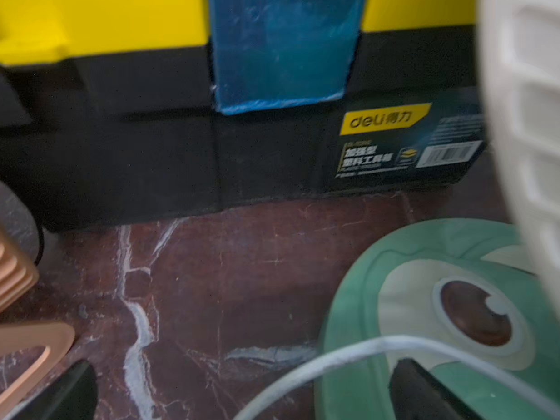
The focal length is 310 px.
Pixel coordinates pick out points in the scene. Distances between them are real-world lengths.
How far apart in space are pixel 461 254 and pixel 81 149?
0.231m

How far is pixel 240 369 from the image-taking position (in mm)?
173

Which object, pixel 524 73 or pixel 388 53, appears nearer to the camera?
pixel 524 73

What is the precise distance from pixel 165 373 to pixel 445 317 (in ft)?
0.502

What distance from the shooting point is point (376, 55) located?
0.147m

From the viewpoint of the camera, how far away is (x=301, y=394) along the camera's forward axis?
6.68 inches

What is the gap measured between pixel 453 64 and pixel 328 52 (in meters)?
0.070

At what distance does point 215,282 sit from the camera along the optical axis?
0.203 meters

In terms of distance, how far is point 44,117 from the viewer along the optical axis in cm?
13.4

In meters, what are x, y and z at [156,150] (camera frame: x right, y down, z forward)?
(-0.073, -0.032, 0.171)

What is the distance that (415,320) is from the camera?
6.71 inches

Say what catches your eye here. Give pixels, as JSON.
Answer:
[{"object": "white cable", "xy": [286, 379]}]

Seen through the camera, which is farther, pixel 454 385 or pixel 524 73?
pixel 454 385

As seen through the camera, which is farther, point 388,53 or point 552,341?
point 552,341

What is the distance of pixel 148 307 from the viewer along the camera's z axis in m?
0.188

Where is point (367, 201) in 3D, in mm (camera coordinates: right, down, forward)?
(68, -7, 257)

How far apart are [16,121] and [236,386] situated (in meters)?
0.165

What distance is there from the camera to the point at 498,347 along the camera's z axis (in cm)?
16.3
